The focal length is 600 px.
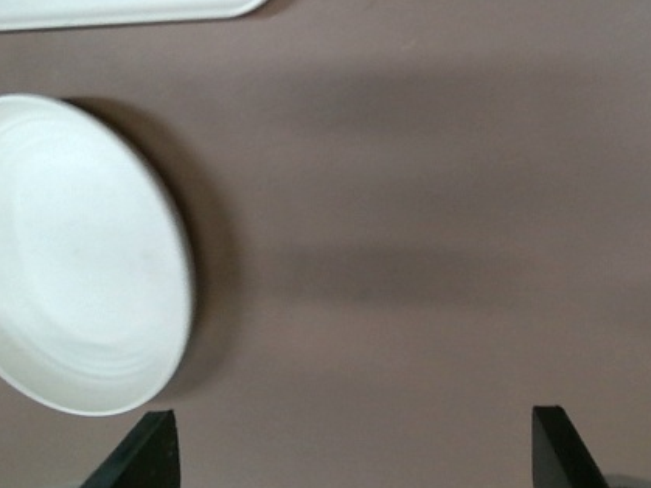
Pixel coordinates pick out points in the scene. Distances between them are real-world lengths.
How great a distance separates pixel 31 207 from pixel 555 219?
310 millimetres

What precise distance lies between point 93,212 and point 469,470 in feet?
0.848

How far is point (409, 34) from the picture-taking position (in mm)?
261

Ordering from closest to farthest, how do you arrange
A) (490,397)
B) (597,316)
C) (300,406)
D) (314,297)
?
(597,316)
(490,397)
(314,297)
(300,406)

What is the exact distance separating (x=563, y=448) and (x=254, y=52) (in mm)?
237

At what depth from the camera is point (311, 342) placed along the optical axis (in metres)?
0.341

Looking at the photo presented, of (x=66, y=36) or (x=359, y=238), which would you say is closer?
(x=359, y=238)

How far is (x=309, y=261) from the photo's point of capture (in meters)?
0.324

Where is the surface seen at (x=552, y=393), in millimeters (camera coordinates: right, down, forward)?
(111, 73, 288)

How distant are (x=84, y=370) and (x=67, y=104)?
6.90 inches

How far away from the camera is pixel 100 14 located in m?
0.321

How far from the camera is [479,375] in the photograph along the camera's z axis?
302 millimetres

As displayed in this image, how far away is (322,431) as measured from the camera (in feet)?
1.173

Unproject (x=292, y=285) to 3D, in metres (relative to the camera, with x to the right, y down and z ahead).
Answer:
(-0.017, 0.022, 0.334)

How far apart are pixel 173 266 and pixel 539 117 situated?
21.7cm

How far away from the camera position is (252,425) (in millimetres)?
380

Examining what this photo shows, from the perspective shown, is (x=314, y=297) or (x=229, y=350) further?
(x=229, y=350)

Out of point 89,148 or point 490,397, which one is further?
point 89,148

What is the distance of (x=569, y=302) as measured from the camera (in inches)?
10.63

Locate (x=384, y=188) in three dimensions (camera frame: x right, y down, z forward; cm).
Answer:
(2.9, -2.7, 29.1)

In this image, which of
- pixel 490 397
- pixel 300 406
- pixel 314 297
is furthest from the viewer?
pixel 300 406

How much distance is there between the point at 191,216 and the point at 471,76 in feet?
0.577

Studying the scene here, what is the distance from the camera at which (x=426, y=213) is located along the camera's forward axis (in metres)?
0.286
